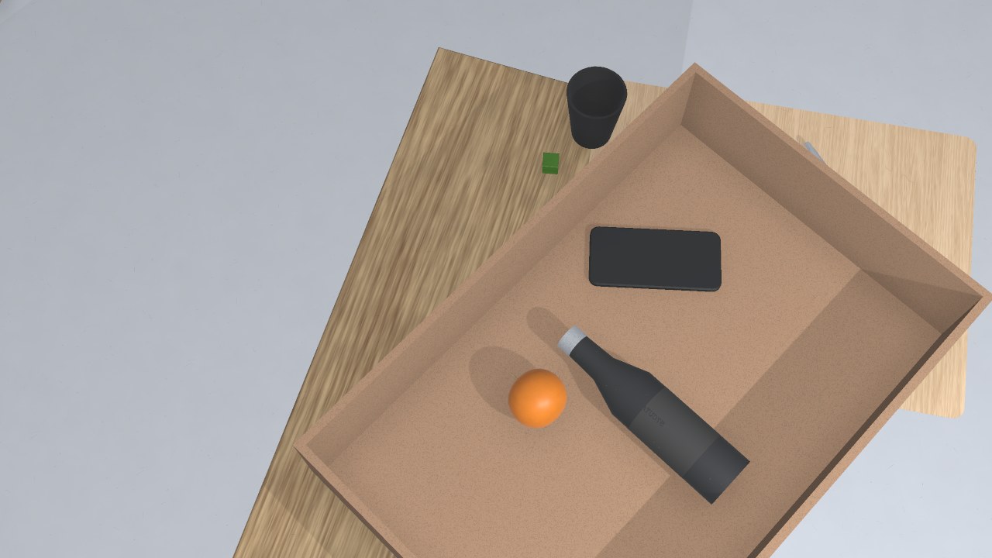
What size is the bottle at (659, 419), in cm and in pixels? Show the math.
Real size ≈ 22.9 cm
Opposite edges: (565, 335), (730, 482)
Size in pixels = √((730 - 565)² + (482 - 335)²) = 221 px
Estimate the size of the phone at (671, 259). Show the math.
Real size ≈ 15.0 cm
Opposite edges: (589, 255), (721, 262)
Size in pixels = √((721 - 589)² + (262 - 255)²) = 132 px
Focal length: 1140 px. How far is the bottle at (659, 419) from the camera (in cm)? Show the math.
Depth = focal length × real size / size in pixels = 1140 × 22.9 / 221 = 118.1 cm
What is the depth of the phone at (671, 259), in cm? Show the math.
Depth = focal length × real size / size in pixels = 1140 × 15.0 / 132 = 129.5 cm
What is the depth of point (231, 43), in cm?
229.6
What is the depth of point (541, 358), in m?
1.256
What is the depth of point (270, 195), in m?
2.169
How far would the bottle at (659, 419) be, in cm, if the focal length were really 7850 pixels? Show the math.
Depth = focal length × real size / size in pixels = 7850 × 22.9 / 221 = 813.4 cm
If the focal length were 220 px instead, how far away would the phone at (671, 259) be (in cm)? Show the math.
Depth = focal length × real size / size in pixels = 220 × 15.0 / 132 = 25.0 cm
